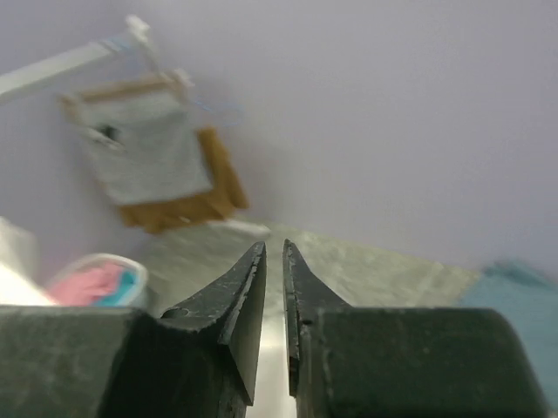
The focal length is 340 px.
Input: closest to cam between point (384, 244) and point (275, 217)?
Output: point (384, 244)
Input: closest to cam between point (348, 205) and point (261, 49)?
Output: point (261, 49)
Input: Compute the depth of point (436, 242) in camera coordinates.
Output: 81 cm
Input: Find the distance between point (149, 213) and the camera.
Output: 92 cm
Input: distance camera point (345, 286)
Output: 81 cm
